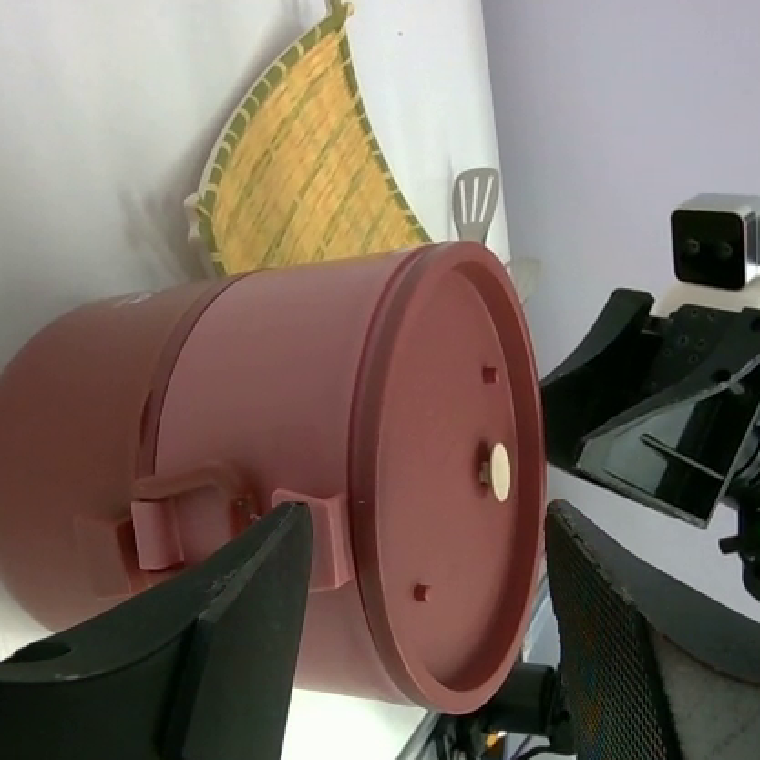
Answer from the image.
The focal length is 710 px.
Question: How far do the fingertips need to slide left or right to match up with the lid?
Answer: right 0.8 centimetres

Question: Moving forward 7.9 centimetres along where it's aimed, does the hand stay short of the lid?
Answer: no

